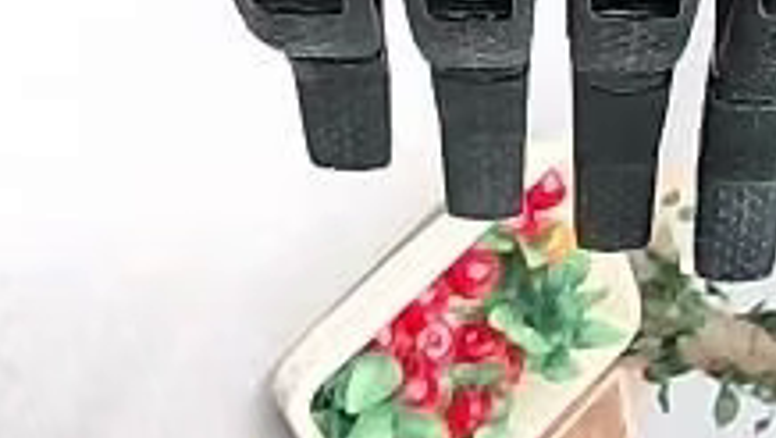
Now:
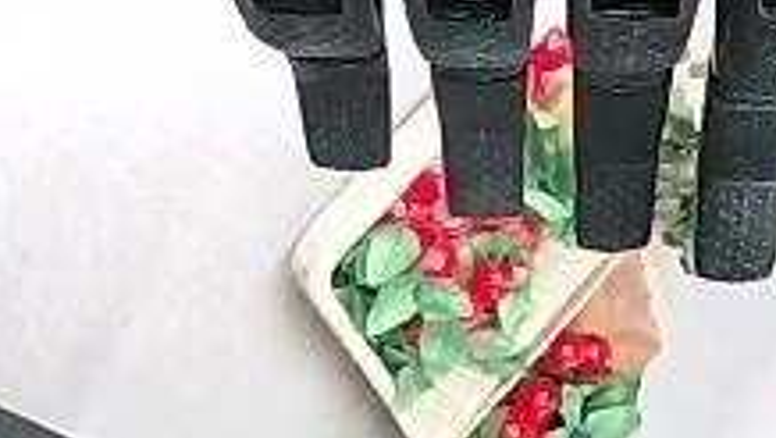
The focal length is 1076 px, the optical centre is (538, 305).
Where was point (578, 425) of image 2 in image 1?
out of view
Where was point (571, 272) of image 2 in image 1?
[550, 404]
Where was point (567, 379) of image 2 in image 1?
out of view
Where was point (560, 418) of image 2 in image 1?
out of view
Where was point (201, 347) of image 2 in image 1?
out of view
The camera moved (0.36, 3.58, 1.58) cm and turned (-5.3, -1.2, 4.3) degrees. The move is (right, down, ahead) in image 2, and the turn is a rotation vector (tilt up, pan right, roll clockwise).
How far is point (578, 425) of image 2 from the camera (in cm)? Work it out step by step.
Match in image 1: out of view, so can't triangulate
Depth by eye: about 125.9 cm
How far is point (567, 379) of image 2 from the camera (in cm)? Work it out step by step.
Match in image 1: out of view, so can't triangulate
Depth by eye: about 124.3 cm
